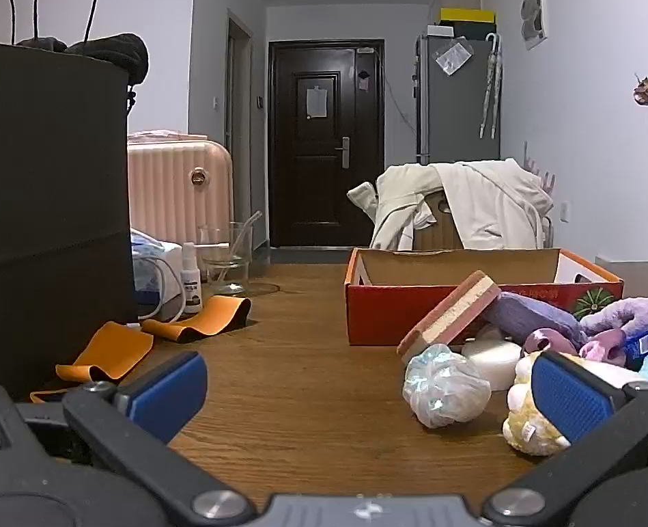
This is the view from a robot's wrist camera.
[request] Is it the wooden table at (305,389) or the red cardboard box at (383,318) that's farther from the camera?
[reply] The red cardboard box sits farther back.
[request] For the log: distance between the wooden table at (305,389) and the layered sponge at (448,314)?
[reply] About 14.7 centimetres.
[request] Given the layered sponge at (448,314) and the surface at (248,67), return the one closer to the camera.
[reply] The layered sponge at (448,314), it seems.
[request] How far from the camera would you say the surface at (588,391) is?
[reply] Approximately 10.2 centimetres.
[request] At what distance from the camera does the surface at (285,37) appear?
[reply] It's roughly 479.2 centimetres from the lens.
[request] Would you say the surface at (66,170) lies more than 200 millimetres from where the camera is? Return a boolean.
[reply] True
